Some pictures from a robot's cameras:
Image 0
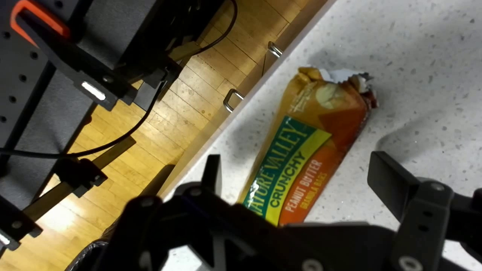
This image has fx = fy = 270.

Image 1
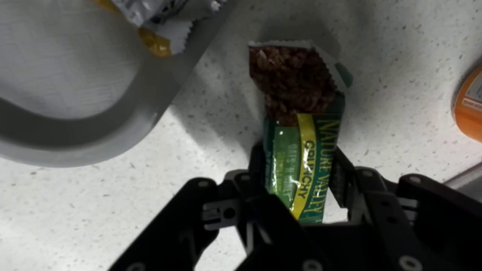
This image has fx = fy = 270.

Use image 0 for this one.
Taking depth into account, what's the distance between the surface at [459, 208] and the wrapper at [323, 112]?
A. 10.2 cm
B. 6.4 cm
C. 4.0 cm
B.

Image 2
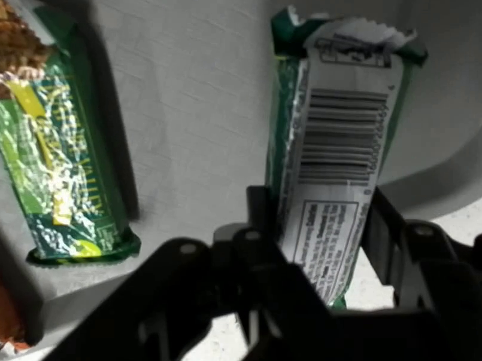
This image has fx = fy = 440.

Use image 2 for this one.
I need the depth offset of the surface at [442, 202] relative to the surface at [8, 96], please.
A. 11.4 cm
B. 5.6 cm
B.

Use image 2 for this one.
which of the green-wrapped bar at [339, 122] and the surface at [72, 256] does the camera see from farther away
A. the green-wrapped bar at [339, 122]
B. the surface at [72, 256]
B.

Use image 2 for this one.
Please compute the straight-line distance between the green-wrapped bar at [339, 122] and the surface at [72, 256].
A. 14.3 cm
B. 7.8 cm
A.

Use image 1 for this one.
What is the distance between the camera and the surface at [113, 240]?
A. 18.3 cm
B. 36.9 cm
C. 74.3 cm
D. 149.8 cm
A.

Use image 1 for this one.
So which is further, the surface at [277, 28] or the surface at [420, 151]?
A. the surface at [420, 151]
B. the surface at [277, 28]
A.

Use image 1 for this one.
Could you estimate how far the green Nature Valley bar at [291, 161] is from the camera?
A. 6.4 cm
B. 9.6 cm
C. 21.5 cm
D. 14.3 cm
D.

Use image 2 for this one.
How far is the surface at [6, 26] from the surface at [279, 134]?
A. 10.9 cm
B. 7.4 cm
A.

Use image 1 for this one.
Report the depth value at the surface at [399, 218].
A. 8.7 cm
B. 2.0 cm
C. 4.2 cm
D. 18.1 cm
A.

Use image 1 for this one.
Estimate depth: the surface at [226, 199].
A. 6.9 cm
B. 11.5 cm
B.

